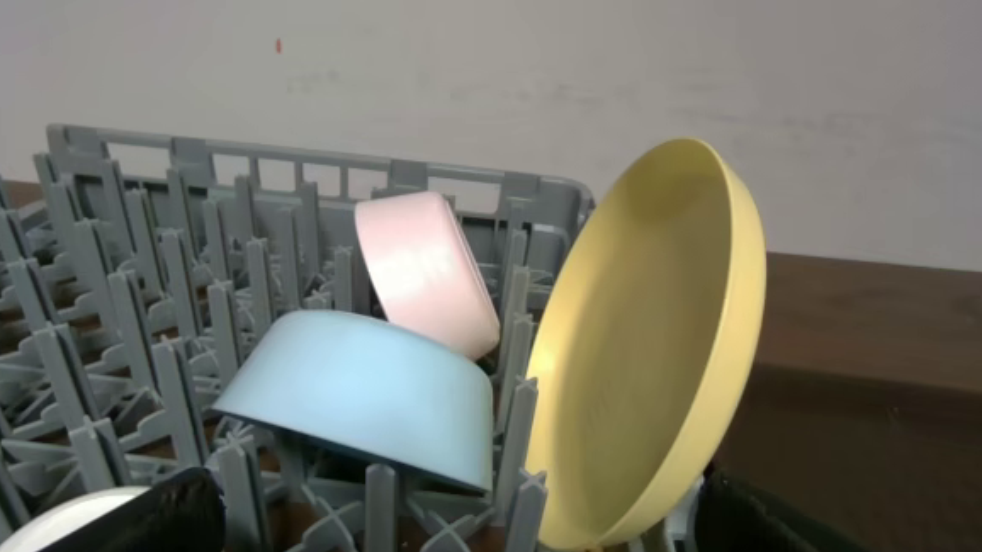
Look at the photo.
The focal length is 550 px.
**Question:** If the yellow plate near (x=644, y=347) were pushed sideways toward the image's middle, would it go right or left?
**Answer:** left

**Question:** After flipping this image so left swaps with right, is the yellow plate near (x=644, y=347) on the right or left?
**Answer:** left

